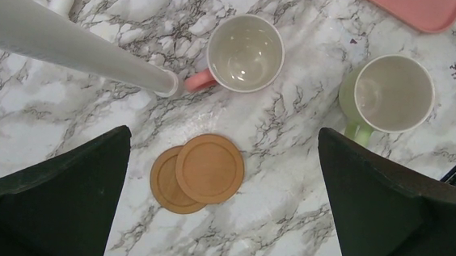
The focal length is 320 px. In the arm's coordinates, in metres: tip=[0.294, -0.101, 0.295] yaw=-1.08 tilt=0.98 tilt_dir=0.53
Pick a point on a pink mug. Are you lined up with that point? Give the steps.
Pink mug: at (245, 47)
Spot straight below the gripper: (246, 131)
Gap right in the image ≈ 0.000 m
Gap up in the image ≈ 0.109 m
Image right, in the arm's axes = (cos(yaw), sin(yaw)) = (cos(-1.08), sin(-1.08)) = (0.471, -0.882)
Image up, in the arm's axes = (-sin(yaw), cos(yaw)) = (0.882, 0.471)
Move = gap right × image right + gap up × image up = 0.000 × (0.471, -0.882) + 0.109 × (0.882, 0.471) = (0.096, 0.051) m
New position = tip + move = (0.294, -0.101) + (0.096, 0.051) = (0.390, -0.050) m
Length of the move = √(0.096² + 0.051²) = 0.109 m
Lined up (within 0.02 m)? 0.109 ≥ 0.02, so no
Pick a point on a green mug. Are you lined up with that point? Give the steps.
Green mug: at (386, 95)
Spot straight below the gripper: (246, 131)
Gap right in the image ≈ 0.180 m
Gap up in the image ≈ 0.043 m
Image right, in the arm's axes = (cos(yaw), sin(yaw)) = (cos(-1.08), sin(-1.08)) = (0.471, -0.882)
Image up, in the arm's axes = (-sin(yaw), cos(yaw)) = (0.882, 0.471)
Move = gap right × image right + gap up × image up = 0.180 × (0.471, -0.882) + 0.043 × (0.882, 0.471) = (0.123, -0.139) m
New position = tip + move = (0.294, -0.101) + (0.123, -0.139) = (0.417, -0.240) m
Length of the move = √(0.123² + (-0.139)²) = 0.186 m
Lined up (within 0.02 m)? 0.186 ≥ 0.02, so no
